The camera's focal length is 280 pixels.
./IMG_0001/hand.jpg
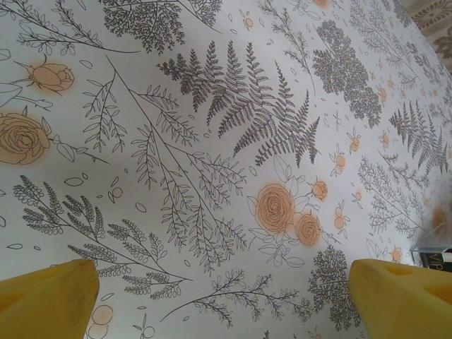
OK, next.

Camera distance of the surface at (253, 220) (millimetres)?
211
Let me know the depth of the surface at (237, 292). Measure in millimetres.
195
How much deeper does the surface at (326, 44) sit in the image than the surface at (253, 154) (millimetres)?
72
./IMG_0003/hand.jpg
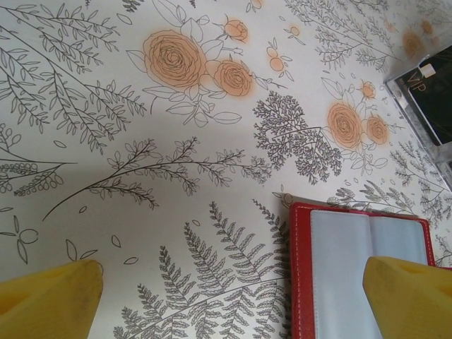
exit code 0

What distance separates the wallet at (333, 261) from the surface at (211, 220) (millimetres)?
86
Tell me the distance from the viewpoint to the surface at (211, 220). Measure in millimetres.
160
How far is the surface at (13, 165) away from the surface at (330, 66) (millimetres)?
235
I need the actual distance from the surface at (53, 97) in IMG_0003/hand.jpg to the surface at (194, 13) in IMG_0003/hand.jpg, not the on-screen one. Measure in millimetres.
107
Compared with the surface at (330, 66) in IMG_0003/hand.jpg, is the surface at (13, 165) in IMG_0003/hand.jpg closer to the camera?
Yes.
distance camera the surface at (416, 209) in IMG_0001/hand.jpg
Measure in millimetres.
342
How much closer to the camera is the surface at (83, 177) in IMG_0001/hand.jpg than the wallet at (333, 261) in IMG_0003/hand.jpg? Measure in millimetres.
26
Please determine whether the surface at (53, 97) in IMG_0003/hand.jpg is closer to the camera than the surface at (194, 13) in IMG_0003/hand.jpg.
Yes.
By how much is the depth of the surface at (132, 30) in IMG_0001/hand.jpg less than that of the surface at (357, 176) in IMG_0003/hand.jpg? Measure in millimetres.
44
